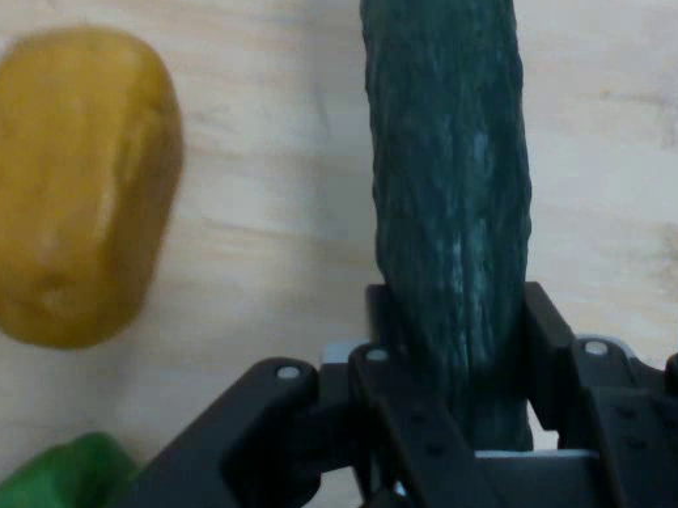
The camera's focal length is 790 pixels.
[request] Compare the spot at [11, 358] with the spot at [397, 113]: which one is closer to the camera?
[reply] The spot at [397, 113].
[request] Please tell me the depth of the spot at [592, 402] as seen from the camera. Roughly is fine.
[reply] 12 cm.
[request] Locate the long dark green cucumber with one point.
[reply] [444, 161]
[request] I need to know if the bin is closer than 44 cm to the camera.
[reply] I don't see the bin anywhere in the frame.
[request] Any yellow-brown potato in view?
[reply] Yep.
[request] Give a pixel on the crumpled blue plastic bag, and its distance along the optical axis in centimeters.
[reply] I can't see the crumpled blue plastic bag here.
